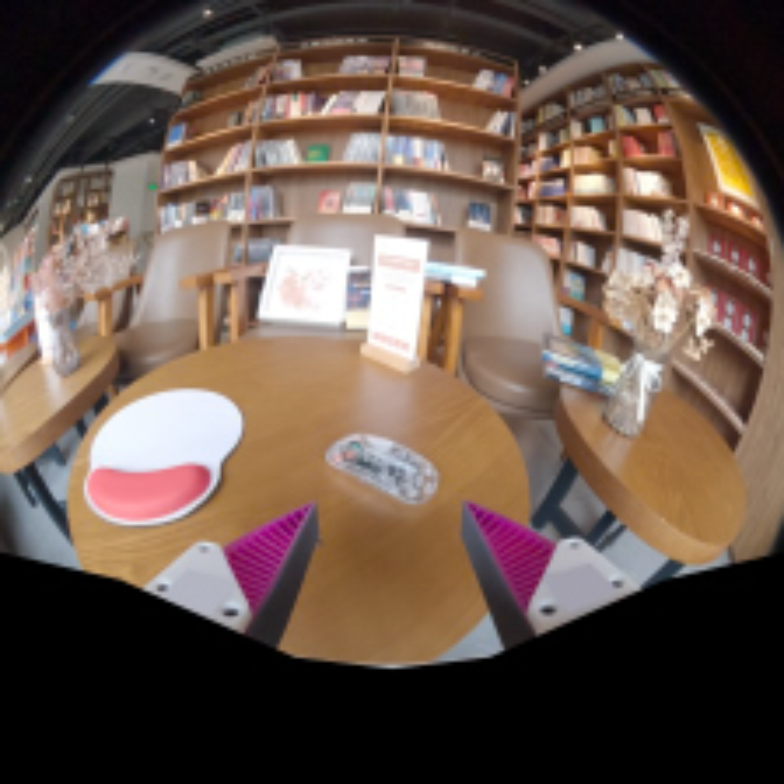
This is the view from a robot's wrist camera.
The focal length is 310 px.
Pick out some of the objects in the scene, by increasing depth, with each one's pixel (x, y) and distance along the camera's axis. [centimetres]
1. round wooden side table: [386, 582], 20.2 cm
2. white and red mouse pad: [162, 456], 26.7 cm
3. glass vase: [642, 376], 36.1 cm
4. white sign with wooden base: [397, 274], 47.7 cm
5. book: [561, 351], 58.1 cm
6. brown leather chair: [162, 327], 91.8 cm
7. white framed picture: [306, 285], 101.1 cm
8. book: [358, 278], 102.3 cm
9. brown leather chair: [355, 232], 105.1 cm
10. brown leather chair: [502, 330], 111.2 cm
11. book: [491, 169], 159.4 cm
12. book: [316, 152], 161.2 cm
13. book: [477, 215], 181.4 cm
14. book: [330, 201], 185.5 cm

